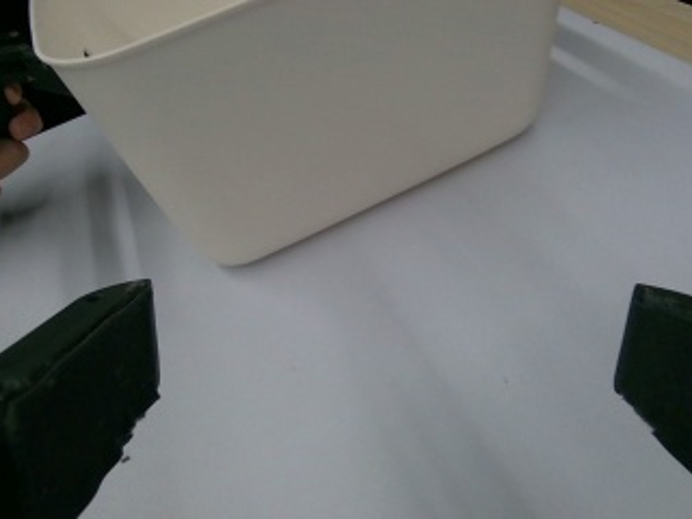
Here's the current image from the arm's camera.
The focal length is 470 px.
Tell me the distance from the viewpoint to the bin near column 314, row 107. I need it in centimeters. Leave out the unit.
22.1
The spot at column 474, row 476 — depth? I need it in centimeters. Leave out the unit.
19.7
is the spot at column 98, row 329 more distant from the lens than the spot at column 600, row 476
Return a boolean.
false
does the camera sit more than 10 centimetres from the spot at column 485, row 357
Return a boolean.
true
Determine whether the spot at column 249, row 392 is located at a distance greater than 10 centimetres from the camera. Return a boolean.
true
Is the spot at column 504, row 109 more in the foreground than the spot at column 476, row 405? Return a boolean.
false
